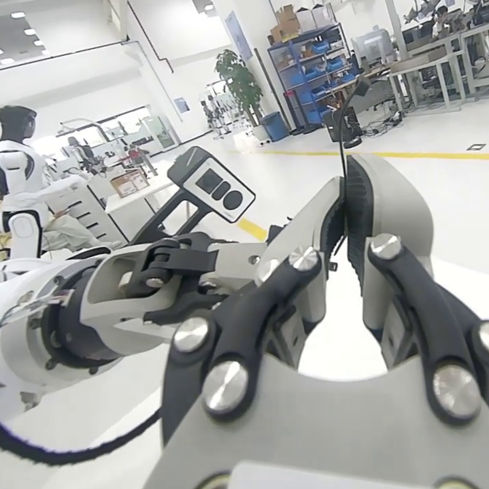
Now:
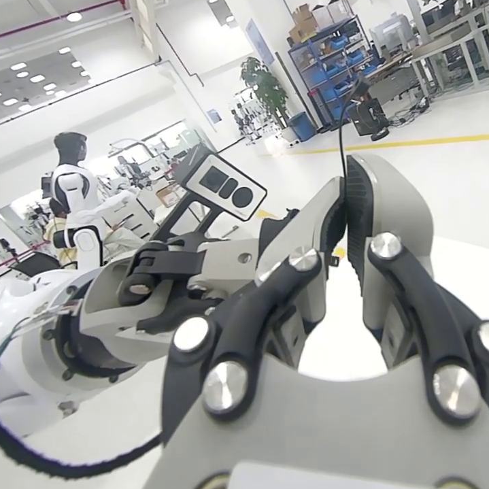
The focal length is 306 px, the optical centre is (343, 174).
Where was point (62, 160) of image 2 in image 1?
[4, 136]
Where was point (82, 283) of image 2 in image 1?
[70, 274]
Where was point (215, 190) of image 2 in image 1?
[209, 191]
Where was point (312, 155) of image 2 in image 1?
[283, 156]
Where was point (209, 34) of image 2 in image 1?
[185, 20]
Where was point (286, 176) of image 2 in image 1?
[255, 176]
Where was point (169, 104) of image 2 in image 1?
[132, 87]
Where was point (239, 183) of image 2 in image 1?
[231, 187]
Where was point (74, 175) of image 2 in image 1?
[17, 153]
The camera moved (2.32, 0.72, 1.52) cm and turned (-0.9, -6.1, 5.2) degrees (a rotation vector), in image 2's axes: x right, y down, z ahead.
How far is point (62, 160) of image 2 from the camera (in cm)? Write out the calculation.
In image 1: (4, 136)
Lens distortion: small
Without the rotation = (4, 136) rotated by (0.9, 6.1, -5.2) degrees = (67, 162)
Parallax in x = 67 - 62 = 5 px, too small to triangulate
Depth ≈ 220.9 cm
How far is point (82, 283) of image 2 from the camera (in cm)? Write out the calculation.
In image 1: (70, 274)
Lens distortion: small
Without the rotation = (70, 274) rotated by (0.9, 6.1, -5.2) degrees = (134, 282)
Parallax in x = 134 - 82 = 52 px
Pixels from centre = 134 - 343 = -209 px
Depth = (focal length * move right - pixels from centre * move ahead) / parallax = (306 * 2.32 - (-209) * 1.52) / 52 = (709.92 - (-317.68)) / 52 = 1027.6 / 52 = 19.8 cm
